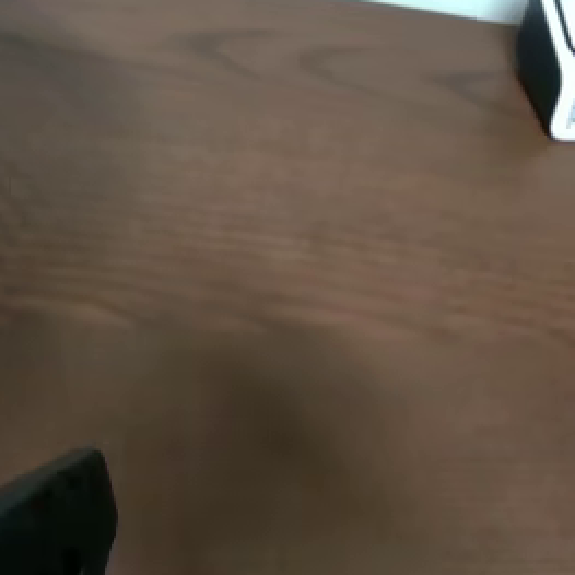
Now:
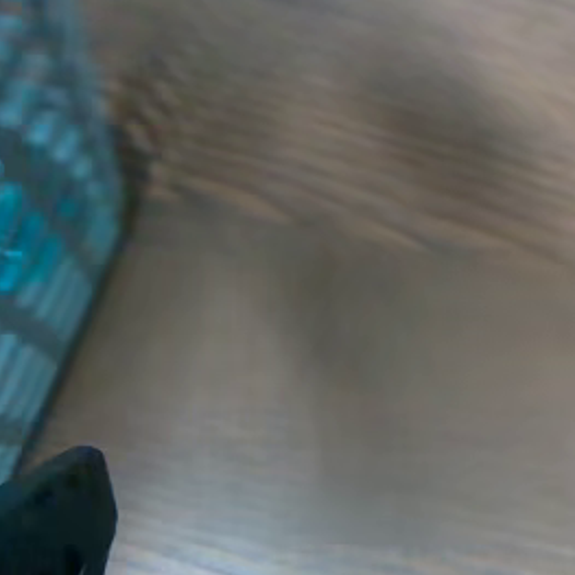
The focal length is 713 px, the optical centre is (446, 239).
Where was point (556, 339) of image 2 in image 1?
[423, 399]
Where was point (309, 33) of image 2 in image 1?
[138, 159]
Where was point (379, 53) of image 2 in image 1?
[210, 170]
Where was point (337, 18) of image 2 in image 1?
[165, 145]
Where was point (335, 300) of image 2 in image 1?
[186, 394]
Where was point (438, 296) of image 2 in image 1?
[295, 375]
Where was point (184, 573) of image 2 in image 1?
out of view
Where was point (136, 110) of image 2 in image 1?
out of view
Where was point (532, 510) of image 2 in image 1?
[429, 574]
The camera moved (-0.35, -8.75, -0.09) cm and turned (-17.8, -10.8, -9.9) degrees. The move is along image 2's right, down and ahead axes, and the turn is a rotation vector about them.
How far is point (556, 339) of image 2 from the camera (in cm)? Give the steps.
Same point in image 1: (423, 399)
Lens distortion: small
Without the rotation = (423, 399) rotated by (17.8, 10.8, 9.9) degrees = (550, 181)
Disparity in y = 181 - 339 = -158 px
Pixels from centre = 181 - 239 = -58 px
Depth = (focal length × move down - pixels from centre × move ahead) / disparity = (713 × (-8.75) - (-58) × (-0.09)) / (-158) = (-6238.75 - 5.22) / (-158) = -6243.97 / (-158) = 39.5 cm
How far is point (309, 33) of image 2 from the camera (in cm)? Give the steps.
Same point in image 1: (138, 159)
Lens distortion: small
Without the rotation = (138, 159) rotated by (17.8, 10.8, 9.9) degrees = (304, -112)
Disparity in y = -112 - 33 = -145 px
Pixels from centre = -112 - 239 = -351 px
Depth = (focal length × move down - pixels from centre × move ahead) / disparity = (713 × (-8.75) - (-351) × (-0.09)) / (-145) = (-6238.75 - 31.59) / (-145) = -6270.34 / (-145) = 43.2 cm
